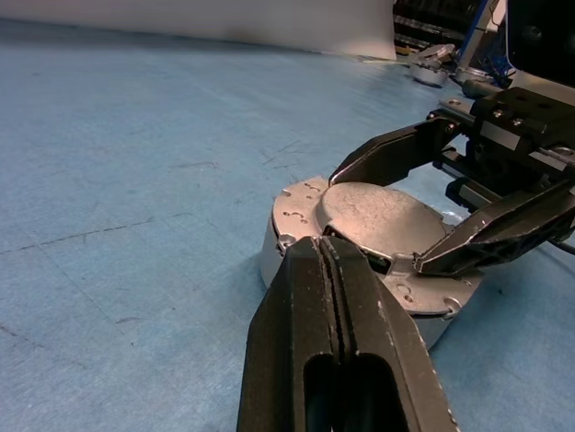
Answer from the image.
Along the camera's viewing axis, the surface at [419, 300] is 12.7 centimetres out.
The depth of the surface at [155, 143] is 26.7 centimetres.
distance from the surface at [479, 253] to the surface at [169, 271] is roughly 12.9 centimetres
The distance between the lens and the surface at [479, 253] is 13.5 centimetres.
